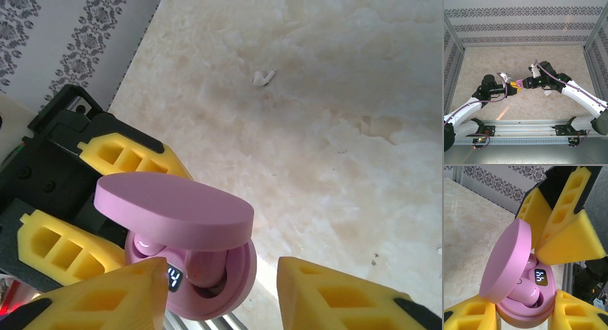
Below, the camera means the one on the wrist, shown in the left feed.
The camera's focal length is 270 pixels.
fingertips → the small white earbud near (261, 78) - 331 millimeters
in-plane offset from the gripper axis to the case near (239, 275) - right: 6 millimeters and down: 2 millimeters
